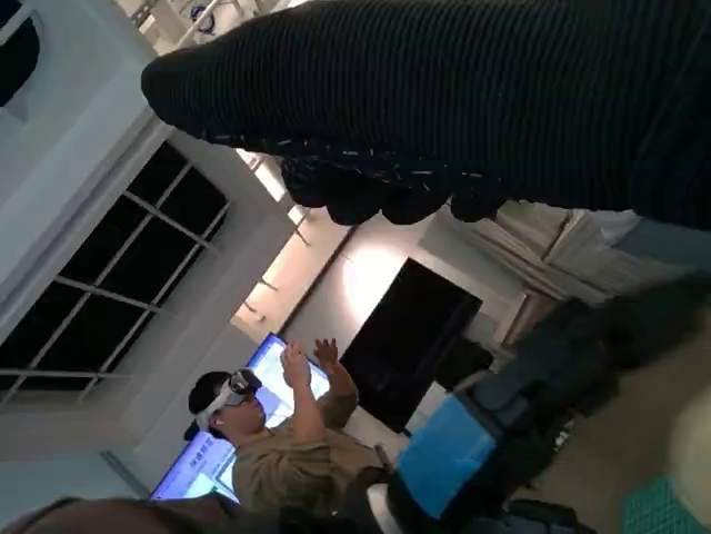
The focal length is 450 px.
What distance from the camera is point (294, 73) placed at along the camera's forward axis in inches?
2.79

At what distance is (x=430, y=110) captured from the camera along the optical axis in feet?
0.211

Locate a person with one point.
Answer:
(279,446)

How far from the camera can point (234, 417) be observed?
3.800ft

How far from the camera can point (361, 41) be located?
65 mm

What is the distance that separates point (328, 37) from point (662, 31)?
43 mm

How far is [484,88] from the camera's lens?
0.061 metres

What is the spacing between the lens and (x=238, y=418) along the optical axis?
45.61 inches

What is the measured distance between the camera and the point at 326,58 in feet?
0.224

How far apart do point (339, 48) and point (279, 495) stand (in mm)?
1018

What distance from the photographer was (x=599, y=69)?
54 millimetres

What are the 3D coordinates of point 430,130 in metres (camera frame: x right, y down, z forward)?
(0.011, -0.020, 0.066)

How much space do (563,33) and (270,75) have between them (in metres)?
0.044

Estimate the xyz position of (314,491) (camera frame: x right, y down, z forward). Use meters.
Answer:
(-0.084, 0.478, 0.944)
